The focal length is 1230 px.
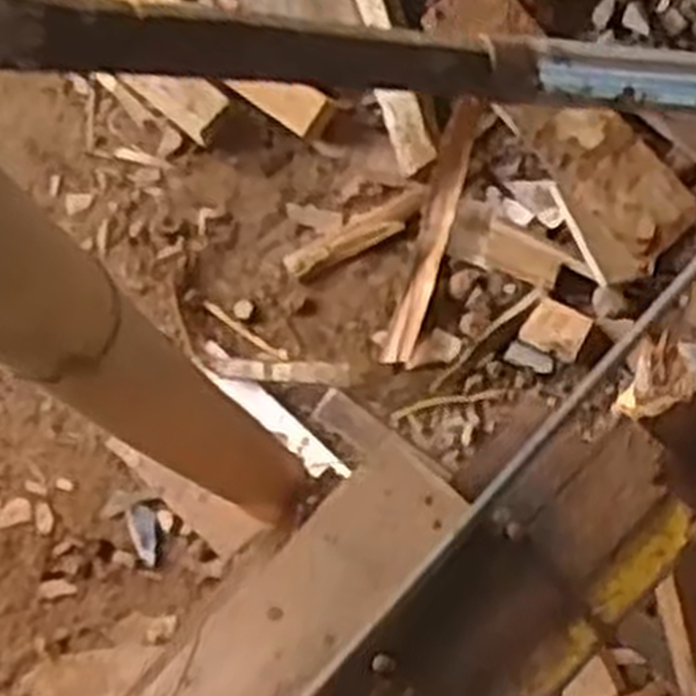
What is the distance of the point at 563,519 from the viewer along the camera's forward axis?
0.592 metres

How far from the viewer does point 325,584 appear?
583 millimetres

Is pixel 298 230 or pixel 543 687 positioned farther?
pixel 298 230

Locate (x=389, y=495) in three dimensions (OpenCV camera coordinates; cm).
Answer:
(2.0, 7.0, 58.5)

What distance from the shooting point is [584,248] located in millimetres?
1393

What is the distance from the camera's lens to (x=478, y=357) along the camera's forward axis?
4.643 ft

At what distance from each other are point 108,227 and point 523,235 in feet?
1.636

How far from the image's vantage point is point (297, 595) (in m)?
0.582

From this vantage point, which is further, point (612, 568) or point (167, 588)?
point (167, 588)

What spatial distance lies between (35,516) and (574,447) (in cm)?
102.0

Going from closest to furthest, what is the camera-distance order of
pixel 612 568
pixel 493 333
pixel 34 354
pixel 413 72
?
pixel 413 72 → pixel 34 354 → pixel 612 568 → pixel 493 333

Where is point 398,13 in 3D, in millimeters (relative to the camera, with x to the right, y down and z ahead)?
(63, -403, 1499)

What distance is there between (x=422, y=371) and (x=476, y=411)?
0.255ft

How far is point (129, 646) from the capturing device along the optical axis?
1413 mm

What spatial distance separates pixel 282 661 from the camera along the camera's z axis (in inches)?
22.73

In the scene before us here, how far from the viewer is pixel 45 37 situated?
0.421m

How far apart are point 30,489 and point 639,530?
3.410 ft

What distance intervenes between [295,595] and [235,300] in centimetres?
93.3

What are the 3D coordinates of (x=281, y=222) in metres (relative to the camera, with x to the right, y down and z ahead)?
(-0.077, -0.149, 1.493)

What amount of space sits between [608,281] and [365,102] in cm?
36.8

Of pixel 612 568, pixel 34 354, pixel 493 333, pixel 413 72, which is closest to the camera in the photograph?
pixel 413 72

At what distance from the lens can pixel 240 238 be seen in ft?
4.921

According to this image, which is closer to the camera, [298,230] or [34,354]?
[34,354]
